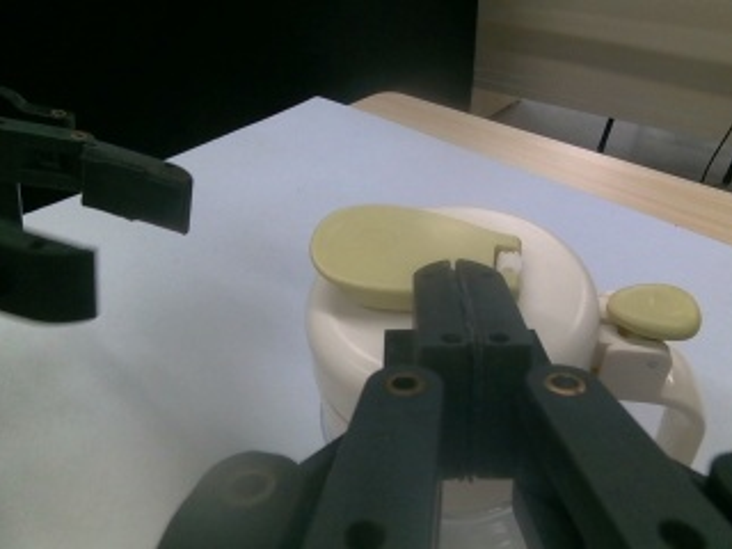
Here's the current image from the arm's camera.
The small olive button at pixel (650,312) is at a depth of 12 cm.
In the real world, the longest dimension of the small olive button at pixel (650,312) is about 2 cm.
